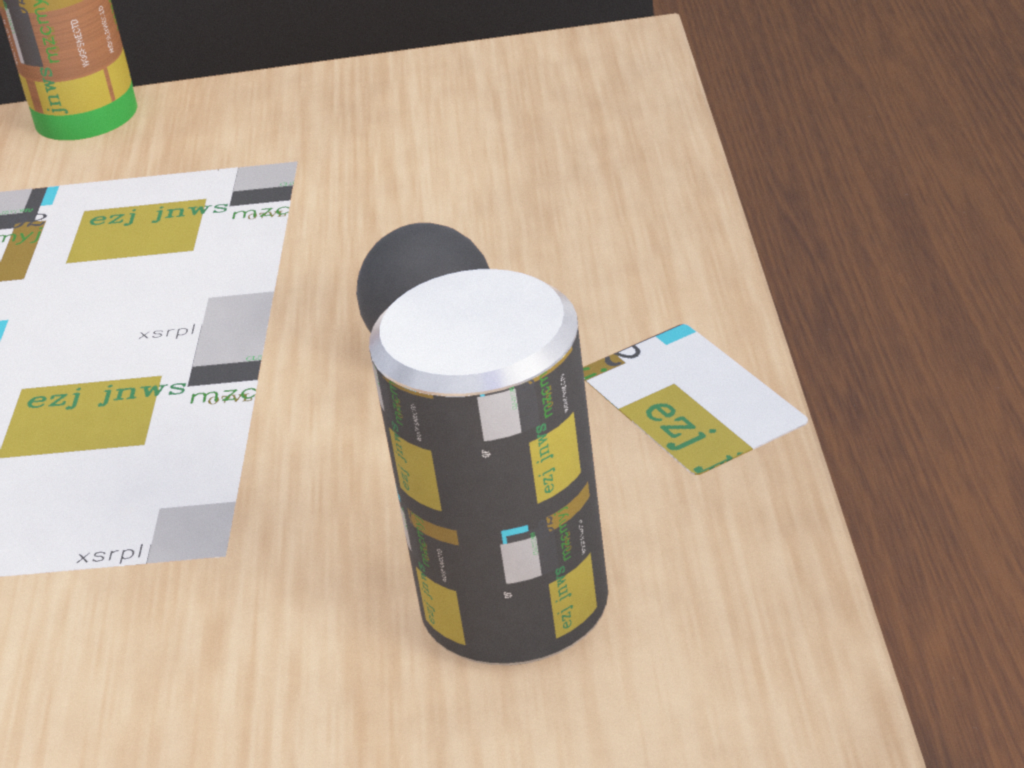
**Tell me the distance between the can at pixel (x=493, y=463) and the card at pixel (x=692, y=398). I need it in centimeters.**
18.2

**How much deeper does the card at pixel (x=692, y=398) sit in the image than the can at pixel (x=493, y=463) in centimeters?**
16.4

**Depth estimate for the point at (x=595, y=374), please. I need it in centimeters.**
76.9

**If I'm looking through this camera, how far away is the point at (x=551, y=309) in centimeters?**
59.3

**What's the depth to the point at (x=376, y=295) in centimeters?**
76.1

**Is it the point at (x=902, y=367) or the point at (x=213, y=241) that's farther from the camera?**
point at (x=902, y=367)

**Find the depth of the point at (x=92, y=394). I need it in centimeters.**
80.0

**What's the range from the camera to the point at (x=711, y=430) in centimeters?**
73.1

